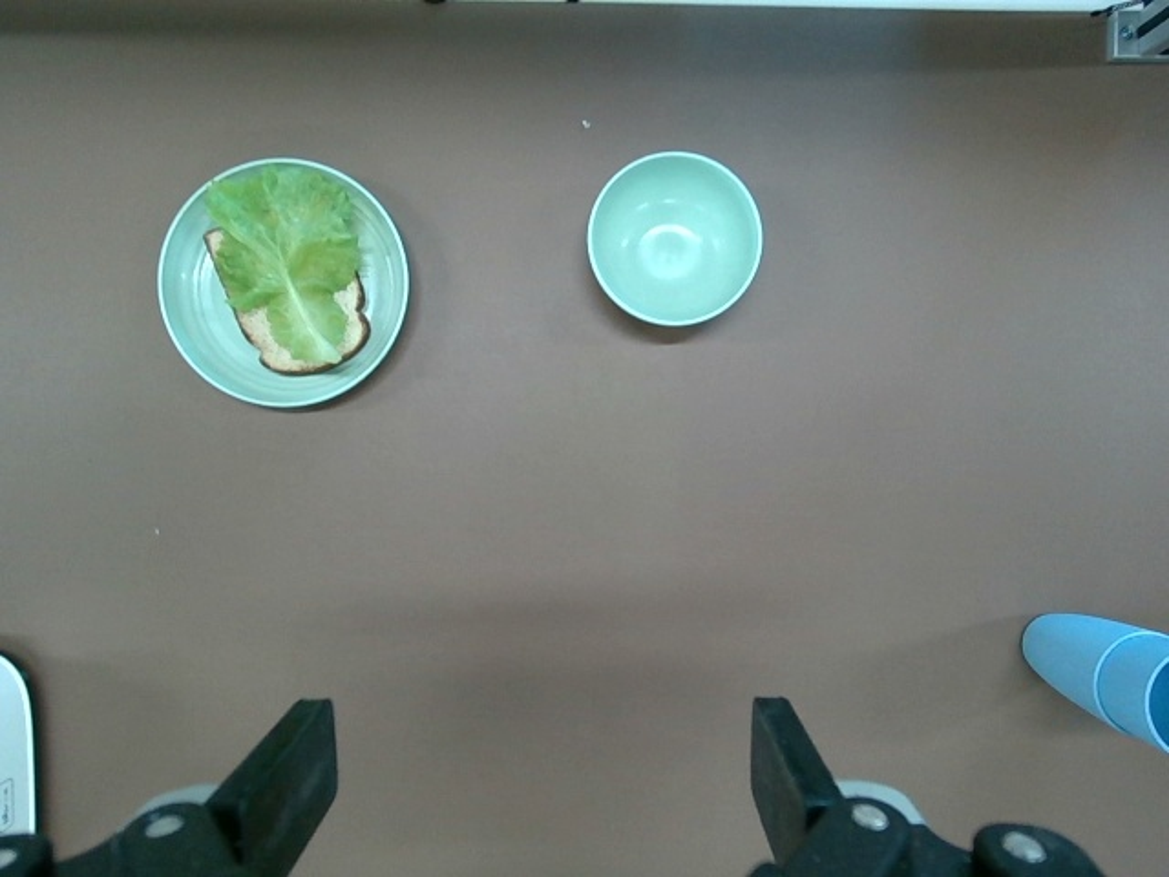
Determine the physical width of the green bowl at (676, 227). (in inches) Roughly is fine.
5 in
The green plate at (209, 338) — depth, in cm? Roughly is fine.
57 cm
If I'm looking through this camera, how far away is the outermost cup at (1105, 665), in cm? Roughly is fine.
50 cm
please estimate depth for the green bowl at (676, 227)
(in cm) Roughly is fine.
58 cm
